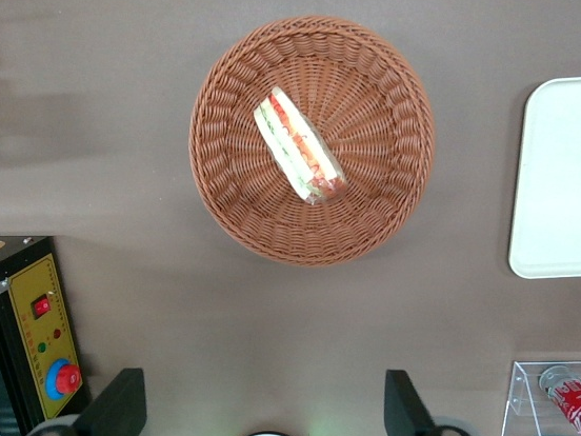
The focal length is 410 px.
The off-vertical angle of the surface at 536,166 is 89 degrees.
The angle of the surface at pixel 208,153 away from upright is 27 degrees.
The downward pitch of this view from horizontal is 74 degrees.
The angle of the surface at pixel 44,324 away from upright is 0 degrees.
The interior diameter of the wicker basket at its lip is 0.274 metres.
